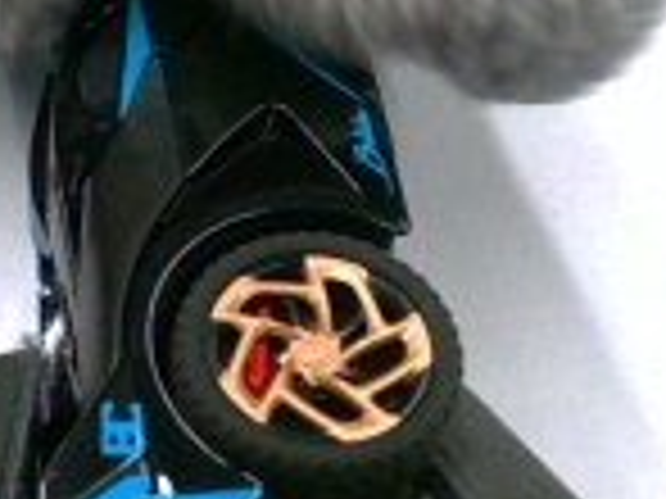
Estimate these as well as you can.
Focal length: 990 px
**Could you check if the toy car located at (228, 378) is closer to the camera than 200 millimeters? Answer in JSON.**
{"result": true}

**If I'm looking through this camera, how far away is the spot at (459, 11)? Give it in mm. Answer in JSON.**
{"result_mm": 112}

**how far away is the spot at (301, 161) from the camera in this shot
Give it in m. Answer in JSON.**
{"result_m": 0.089}

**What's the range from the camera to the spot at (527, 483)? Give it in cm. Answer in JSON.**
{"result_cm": 7.1}

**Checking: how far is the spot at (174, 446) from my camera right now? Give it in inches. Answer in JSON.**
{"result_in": 2.6}

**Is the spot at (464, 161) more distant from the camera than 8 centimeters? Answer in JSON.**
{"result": true}

